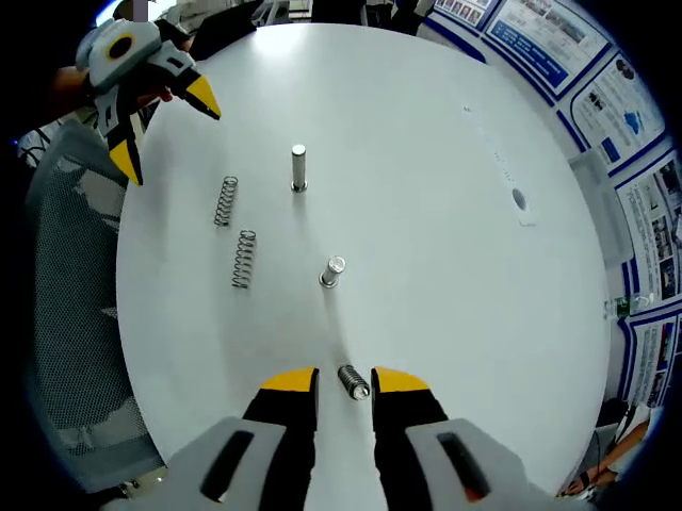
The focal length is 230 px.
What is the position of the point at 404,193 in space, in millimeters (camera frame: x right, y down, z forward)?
(67, -79, 239)

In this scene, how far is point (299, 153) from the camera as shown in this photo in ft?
0.536

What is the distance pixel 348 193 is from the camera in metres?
0.226

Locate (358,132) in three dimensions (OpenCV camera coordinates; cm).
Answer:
(1.7, -16.6, 25.1)

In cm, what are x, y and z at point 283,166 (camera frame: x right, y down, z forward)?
(-6.6, -10.5, 22.1)

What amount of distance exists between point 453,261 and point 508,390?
0.200m

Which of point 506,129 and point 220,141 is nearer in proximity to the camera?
point 220,141

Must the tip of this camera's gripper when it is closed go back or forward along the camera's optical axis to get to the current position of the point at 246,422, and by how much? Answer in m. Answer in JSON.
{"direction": "back", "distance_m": 0.068}

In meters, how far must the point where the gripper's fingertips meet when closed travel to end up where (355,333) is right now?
0.069

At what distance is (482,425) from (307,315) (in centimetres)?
26.1

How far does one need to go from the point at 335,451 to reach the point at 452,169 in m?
0.364

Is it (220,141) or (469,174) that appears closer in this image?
(220,141)

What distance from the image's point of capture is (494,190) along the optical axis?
276 millimetres

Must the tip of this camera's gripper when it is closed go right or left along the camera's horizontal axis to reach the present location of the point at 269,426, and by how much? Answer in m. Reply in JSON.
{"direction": "left", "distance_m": 0.029}

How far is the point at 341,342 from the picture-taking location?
19.1 cm

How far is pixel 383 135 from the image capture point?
25.7 centimetres

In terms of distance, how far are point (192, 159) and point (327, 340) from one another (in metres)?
0.258

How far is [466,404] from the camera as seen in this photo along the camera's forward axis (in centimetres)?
19.4

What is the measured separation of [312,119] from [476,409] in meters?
0.414

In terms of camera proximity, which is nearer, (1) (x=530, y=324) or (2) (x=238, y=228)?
(2) (x=238, y=228)

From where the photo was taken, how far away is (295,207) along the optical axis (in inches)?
8.37

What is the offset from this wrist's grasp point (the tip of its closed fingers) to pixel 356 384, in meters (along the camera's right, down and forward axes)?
(0.004, 0.018, 0.008)

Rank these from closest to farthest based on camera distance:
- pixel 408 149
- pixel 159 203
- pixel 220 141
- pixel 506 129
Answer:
pixel 159 203
pixel 220 141
pixel 408 149
pixel 506 129

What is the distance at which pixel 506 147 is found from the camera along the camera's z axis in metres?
0.322

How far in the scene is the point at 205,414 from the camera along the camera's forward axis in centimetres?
14.9

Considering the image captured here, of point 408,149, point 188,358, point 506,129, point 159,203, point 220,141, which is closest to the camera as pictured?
point 188,358

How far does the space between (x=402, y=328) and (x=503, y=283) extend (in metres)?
0.158
